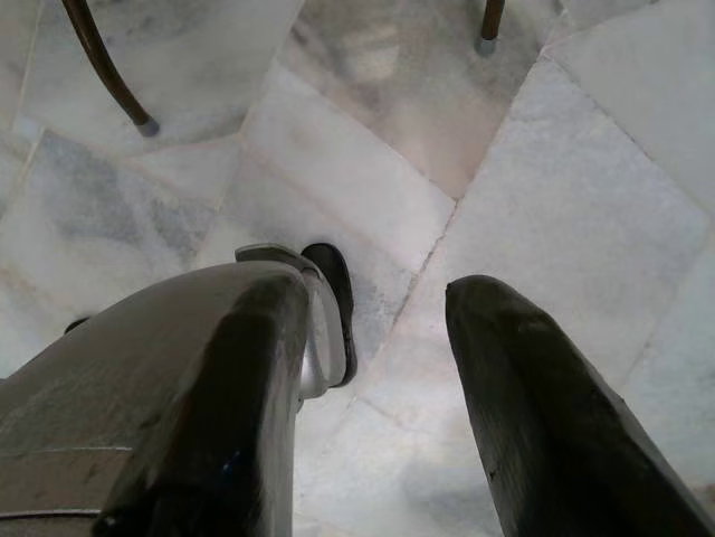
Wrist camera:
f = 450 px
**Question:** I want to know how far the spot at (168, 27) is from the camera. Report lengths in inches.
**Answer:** 22.2 in

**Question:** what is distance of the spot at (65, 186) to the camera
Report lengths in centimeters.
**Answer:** 58.7 cm

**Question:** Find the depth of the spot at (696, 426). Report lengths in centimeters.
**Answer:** 61.5 cm

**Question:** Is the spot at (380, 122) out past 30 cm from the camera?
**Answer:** yes

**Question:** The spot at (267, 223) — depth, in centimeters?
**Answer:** 59.0 cm

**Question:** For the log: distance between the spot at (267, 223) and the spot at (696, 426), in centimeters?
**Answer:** 64.3 cm

